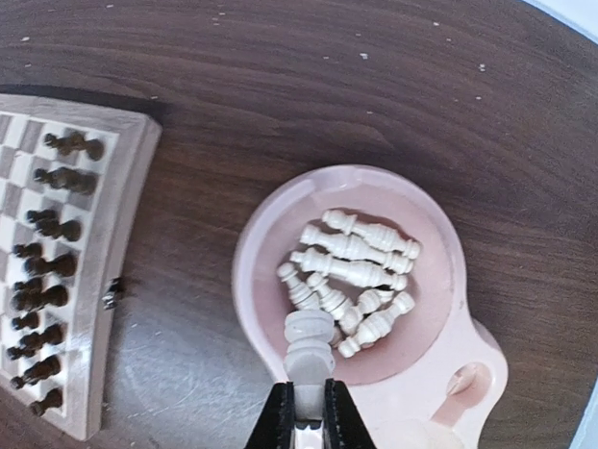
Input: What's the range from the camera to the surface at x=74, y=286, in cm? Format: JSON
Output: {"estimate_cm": 21.1}
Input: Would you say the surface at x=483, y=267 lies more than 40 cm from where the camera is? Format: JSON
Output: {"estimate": false}
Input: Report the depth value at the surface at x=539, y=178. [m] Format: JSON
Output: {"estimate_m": 0.234}
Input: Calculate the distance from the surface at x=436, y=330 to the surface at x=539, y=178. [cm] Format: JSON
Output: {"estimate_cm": 17.6}
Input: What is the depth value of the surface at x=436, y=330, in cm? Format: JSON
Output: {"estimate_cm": 18.2}
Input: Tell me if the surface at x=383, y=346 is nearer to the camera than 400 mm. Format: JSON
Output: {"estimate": true}
